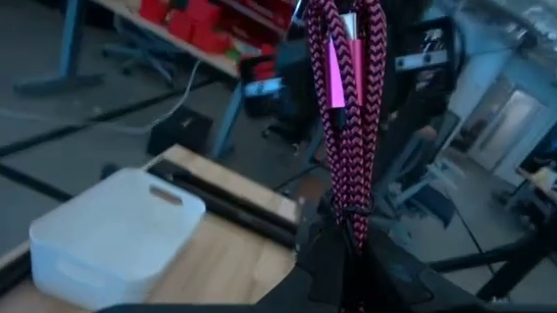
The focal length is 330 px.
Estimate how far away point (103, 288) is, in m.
0.379
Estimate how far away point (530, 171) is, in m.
5.035
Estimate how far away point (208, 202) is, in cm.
65.5
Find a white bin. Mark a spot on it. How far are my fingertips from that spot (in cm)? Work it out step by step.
Where the fingertips would meet: at (355, 244), depth: about 11.0 cm
White bin: at (108, 241), depth: about 46.3 cm
Forward = object depth - fingertip depth = 46.3 - 11.0 = 35.3 cm
Right of the fingertips: about -31.5 cm
Down from the fingertips: about 5.8 cm
Straight-line distance = sqrt(forward^2 + right^2 + down^2) = sqrt(35.3^2 + (-31.5)^2 + 5.8^2) = 47.7 cm
